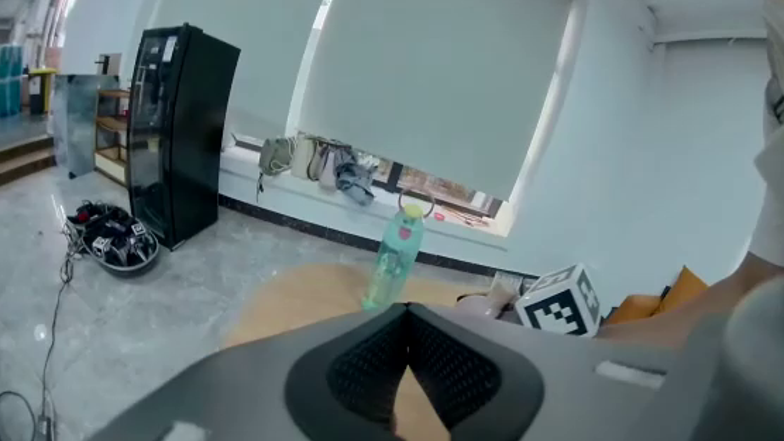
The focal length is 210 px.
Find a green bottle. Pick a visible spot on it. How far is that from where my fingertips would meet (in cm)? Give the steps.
Where the fingertips would meet: at (420, 296), depth: about 11.0 cm
Green bottle: at (395, 255), depth: about 39.4 cm
Forward = object depth - fingertip depth = 39.4 - 11.0 = 28.4 cm
Right of the fingertips: about -2.7 cm
Down from the fingertips: about 5.4 cm
Straight-line distance = sqrt(forward^2 + right^2 + down^2) = sqrt(28.4^2 + (-2.7)^2 + 5.4^2) = 29.0 cm
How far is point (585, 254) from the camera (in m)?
1.689
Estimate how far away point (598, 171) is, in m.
1.431
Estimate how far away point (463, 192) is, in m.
1.904
